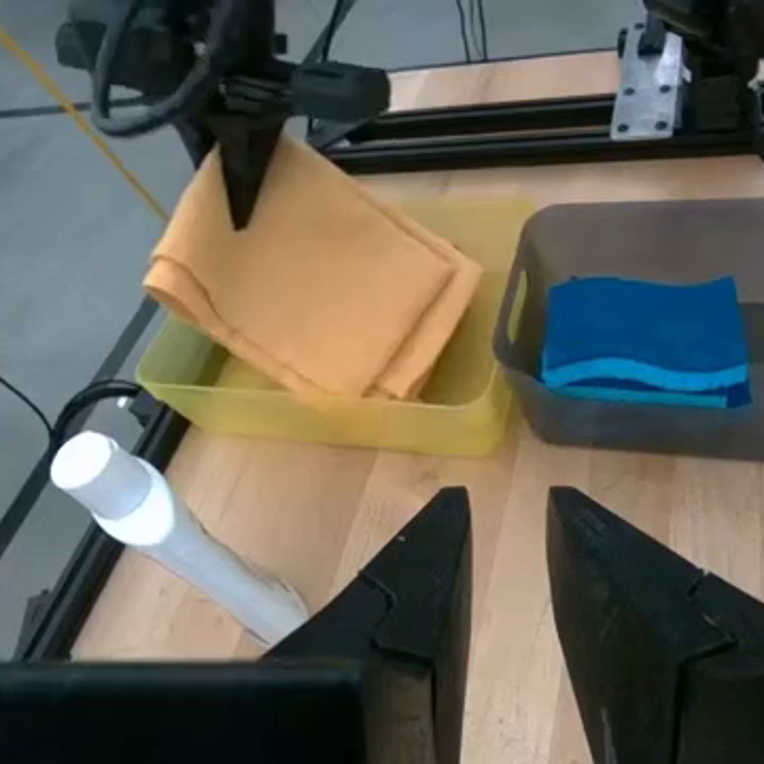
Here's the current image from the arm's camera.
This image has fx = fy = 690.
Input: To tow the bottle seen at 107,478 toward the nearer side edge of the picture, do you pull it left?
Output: yes
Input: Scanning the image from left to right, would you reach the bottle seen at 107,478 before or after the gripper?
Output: before
